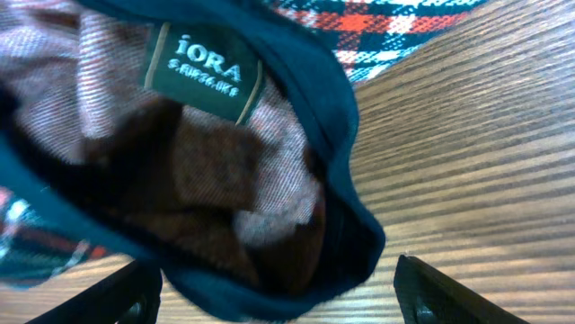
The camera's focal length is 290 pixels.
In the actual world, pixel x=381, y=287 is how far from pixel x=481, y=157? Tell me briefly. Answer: Estimated: 3.1 in.
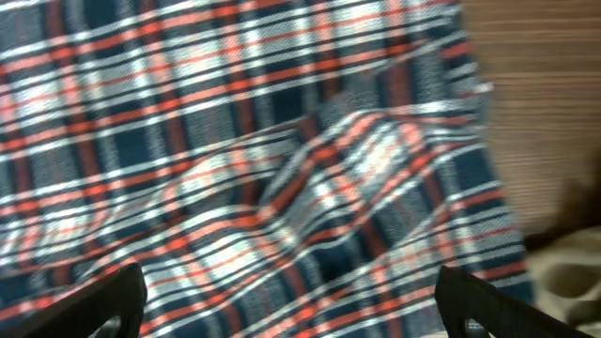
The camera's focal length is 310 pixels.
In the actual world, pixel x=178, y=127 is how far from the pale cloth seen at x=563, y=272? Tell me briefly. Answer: Estimated: 8.9 in.
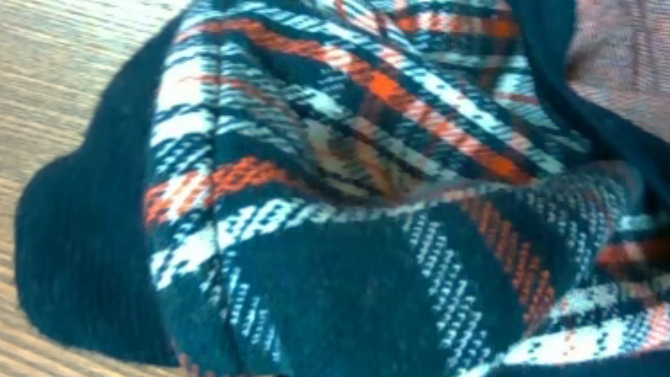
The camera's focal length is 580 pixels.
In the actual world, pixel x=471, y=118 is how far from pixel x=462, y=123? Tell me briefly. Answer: Estimated: 0.1 in.
